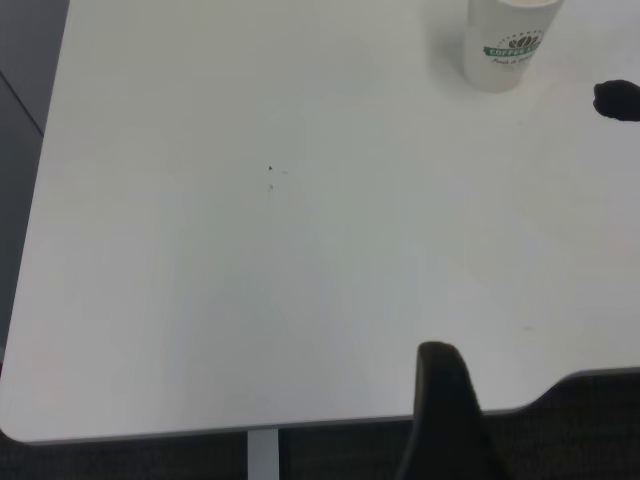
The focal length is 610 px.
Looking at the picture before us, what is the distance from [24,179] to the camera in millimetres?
1139

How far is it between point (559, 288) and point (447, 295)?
0.093 m

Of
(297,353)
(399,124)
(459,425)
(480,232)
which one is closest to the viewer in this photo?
(459,425)

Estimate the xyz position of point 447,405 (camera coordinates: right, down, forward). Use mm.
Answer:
(19, 25, 98)

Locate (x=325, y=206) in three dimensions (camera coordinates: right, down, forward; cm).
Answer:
(-0.1, -3.7, 55.7)

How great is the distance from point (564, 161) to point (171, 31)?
421 mm

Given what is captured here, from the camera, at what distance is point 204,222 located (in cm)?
55.4

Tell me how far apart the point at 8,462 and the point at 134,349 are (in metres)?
1.081

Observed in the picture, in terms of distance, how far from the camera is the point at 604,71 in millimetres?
614

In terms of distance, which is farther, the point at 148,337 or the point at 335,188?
the point at 335,188

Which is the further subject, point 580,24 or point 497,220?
point 580,24

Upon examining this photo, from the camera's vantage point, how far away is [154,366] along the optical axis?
49.7cm

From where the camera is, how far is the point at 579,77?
61.2 centimetres

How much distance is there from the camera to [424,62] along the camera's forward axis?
0.627 metres

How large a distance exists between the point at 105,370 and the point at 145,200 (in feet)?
0.521

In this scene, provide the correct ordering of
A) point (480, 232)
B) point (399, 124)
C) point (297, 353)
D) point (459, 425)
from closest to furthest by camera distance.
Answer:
point (459, 425)
point (297, 353)
point (480, 232)
point (399, 124)

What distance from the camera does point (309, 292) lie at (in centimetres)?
52.1

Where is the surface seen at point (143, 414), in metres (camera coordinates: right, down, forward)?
(-0.143, 0.131, 0.481)

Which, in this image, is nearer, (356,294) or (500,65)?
(356,294)

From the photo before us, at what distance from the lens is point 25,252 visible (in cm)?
54.6

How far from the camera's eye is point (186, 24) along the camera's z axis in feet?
2.162

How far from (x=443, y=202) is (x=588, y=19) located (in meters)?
0.273

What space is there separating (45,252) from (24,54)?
79.9cm
